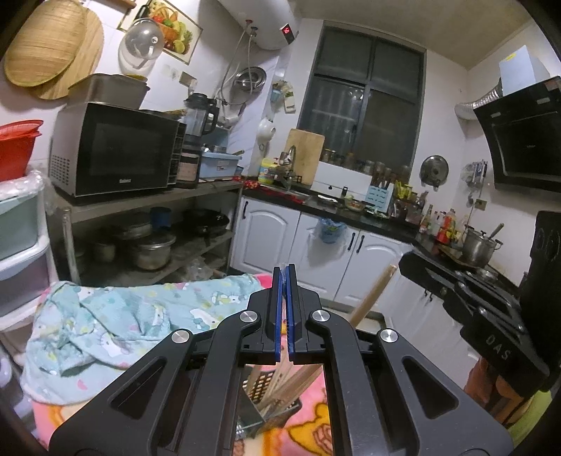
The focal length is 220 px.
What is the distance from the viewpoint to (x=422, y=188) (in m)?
1.624

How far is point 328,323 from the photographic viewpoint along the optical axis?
0.072 meters

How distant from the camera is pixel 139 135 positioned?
532 mm

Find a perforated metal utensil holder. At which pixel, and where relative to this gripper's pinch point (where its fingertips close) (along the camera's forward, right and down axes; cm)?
(270,396), offset (12.5, -1.5, 23.1)

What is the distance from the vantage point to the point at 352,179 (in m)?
1.790

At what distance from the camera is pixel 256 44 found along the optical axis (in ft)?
4.487

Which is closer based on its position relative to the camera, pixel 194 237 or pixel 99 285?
pixel 99 285

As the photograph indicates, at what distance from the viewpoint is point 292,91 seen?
1.707 meters

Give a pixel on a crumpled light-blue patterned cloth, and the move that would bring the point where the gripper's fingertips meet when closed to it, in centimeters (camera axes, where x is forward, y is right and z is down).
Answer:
(122, 315), offset (21.6, -34.3, 16.6)

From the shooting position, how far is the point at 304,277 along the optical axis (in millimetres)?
1506

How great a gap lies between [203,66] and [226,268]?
1.443 meters

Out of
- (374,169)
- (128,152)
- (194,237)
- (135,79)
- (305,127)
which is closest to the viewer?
(135,79)

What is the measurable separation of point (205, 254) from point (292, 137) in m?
1.217

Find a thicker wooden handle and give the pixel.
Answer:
[371,298]

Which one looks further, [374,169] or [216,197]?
[374,169]

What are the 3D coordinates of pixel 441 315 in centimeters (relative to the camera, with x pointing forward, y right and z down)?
(72.9, 75.2, 42.7)

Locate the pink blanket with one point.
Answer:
[308, 420]

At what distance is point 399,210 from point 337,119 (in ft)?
3.377

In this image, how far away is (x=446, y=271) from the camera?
0.112m

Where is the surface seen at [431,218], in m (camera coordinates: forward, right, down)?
(1.561, 1.320, -0.049)

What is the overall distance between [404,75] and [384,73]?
0.745 ft
